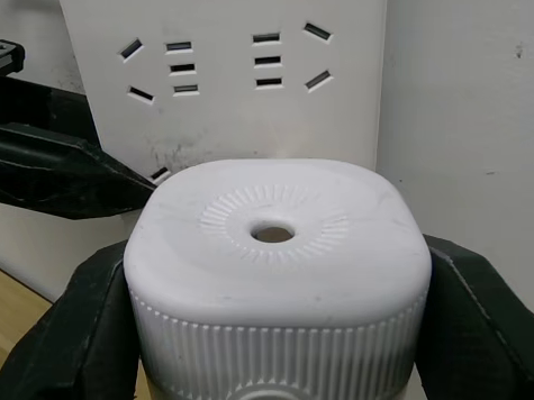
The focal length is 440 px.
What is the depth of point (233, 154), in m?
0.12
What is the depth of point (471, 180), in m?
0.15
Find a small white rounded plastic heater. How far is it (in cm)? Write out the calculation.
Position in the image: (278, 274)
Edges: (135, 313), (422, 313)
Span in pixels = 422 − 135 = 287 px
Actual span ≈ 4.8 cm
Distance from the camera = focal length × actual span / span in pixels = 440 × 4.8 / 287 = 7.4 cm
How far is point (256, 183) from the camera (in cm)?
10.1
